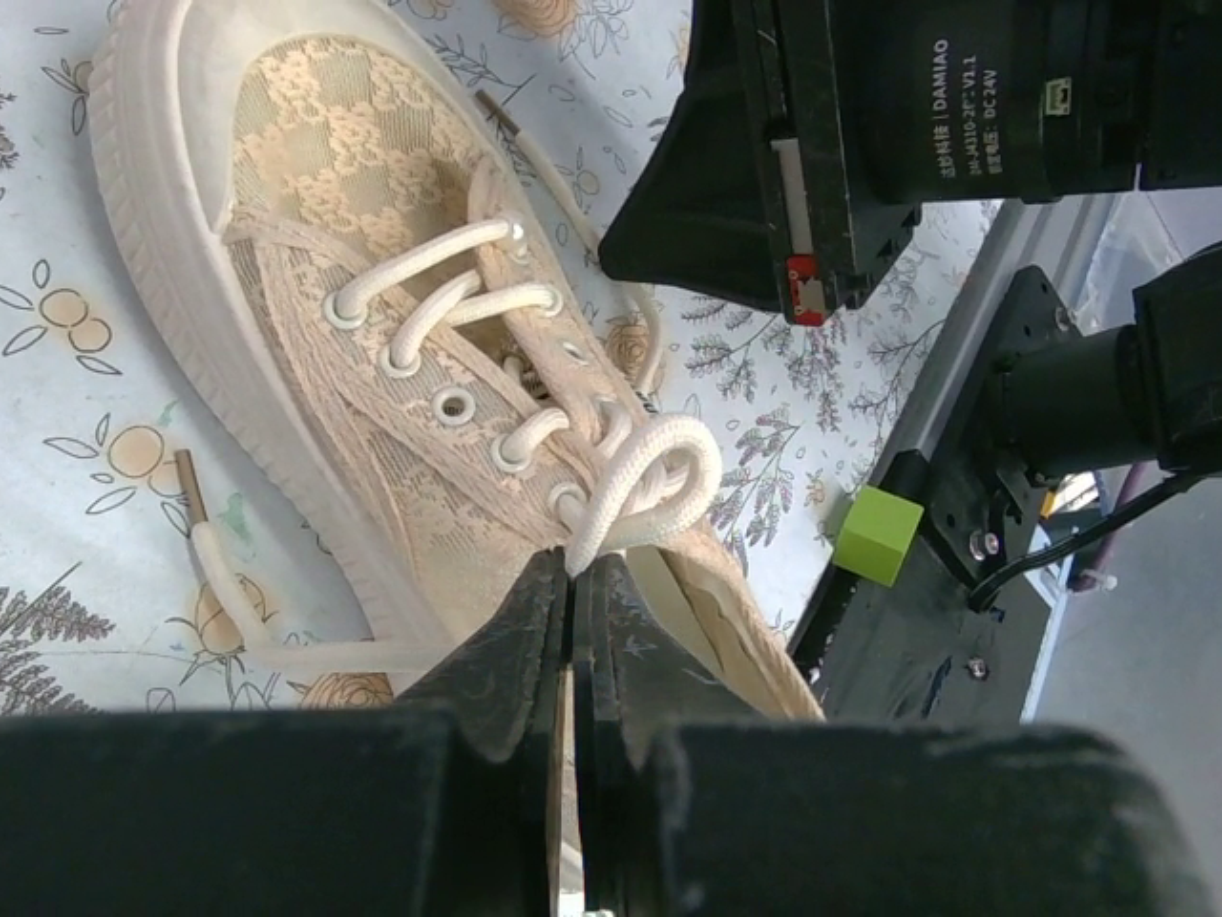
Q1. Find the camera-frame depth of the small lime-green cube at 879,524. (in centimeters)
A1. 31.8

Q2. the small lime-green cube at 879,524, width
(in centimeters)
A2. 2.5

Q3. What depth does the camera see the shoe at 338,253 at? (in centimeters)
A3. 17.4

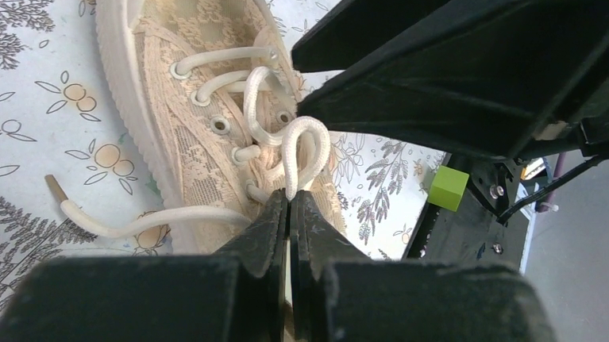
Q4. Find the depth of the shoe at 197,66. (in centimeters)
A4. 15.1

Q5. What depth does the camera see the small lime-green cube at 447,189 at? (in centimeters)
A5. 28.5

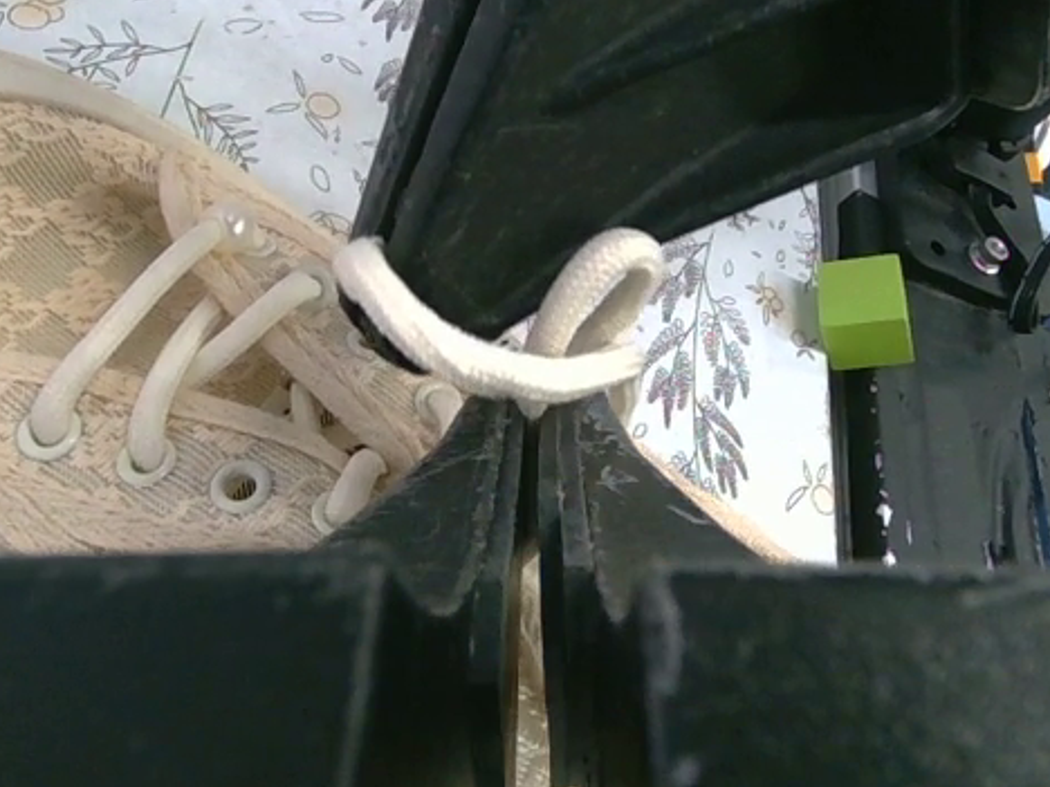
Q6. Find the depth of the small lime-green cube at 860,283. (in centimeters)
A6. 29.9

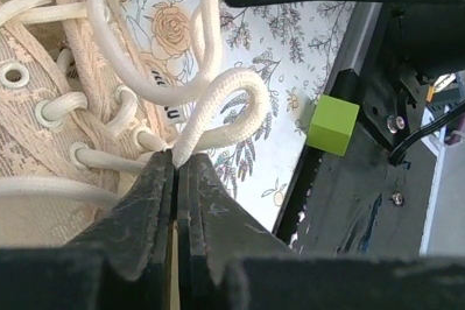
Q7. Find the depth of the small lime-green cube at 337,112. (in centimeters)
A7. 31.5

